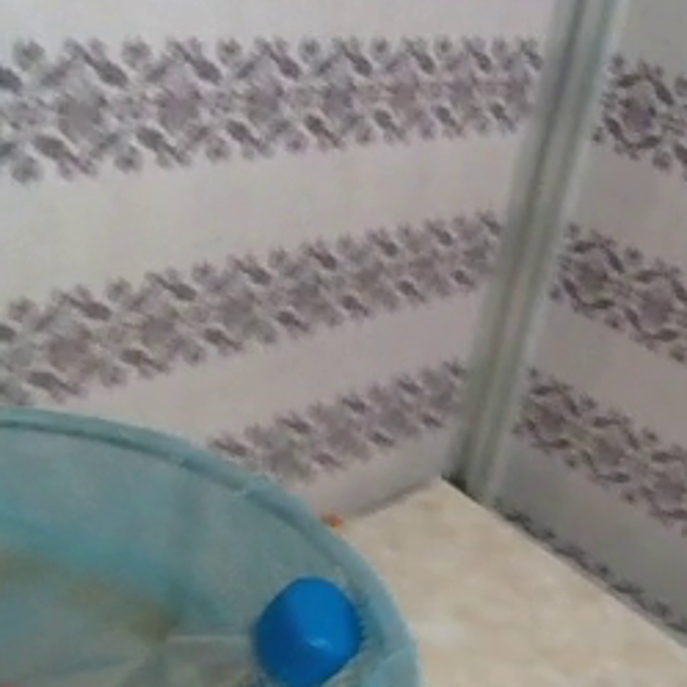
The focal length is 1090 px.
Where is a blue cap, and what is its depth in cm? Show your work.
Pixel: (304, 635)
Edges: (265, 676), (347, 594)
Apparent size = sqrt((347 - 265)^2 + (676 - 594)^2) = 116 px
True size: about 3.5 cm
Distance = focal length * true size / apparent size = 1090 * 3.5 / 116 = 32.9 cm
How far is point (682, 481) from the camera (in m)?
0.855
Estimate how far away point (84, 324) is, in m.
0.605
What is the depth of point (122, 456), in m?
0.401
